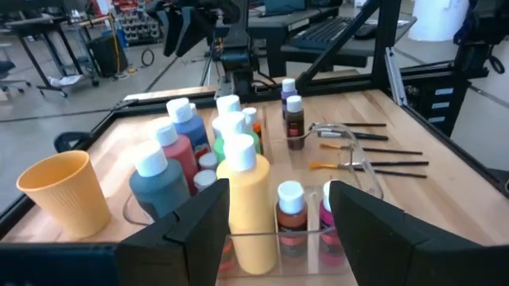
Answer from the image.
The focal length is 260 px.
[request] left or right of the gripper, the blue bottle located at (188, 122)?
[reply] I'd say left.
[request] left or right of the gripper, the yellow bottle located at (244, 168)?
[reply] I'd say left.
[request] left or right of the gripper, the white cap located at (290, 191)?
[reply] I'd say right.
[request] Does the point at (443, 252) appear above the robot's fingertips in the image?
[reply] No.
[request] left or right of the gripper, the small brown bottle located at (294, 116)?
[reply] I'd say right.
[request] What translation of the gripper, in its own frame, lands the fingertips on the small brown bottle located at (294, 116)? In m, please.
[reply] Go 0.055 m to the right, 0.052 m down and 0.350 m forward.
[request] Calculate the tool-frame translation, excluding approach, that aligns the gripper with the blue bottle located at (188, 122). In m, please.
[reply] Aligning the claw with the blue bottle located at (188, 122) in the gripper's own frame takes 0.095 m to the left and 0.026 m down.
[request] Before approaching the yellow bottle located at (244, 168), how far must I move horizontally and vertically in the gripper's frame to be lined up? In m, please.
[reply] Aligning the claw with the yellow bottle located at (244, 168) in gripper coordinates takes 0.021 m to the left and 0.039 m down.
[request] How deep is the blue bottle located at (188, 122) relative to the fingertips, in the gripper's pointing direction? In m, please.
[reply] 0.210 m ahead.
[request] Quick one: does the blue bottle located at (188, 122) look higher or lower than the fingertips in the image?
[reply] The blue bottle located at (188, 122) is higher in the image.
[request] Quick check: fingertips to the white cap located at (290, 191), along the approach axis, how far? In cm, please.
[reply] 12.9 cm along the approach axis.
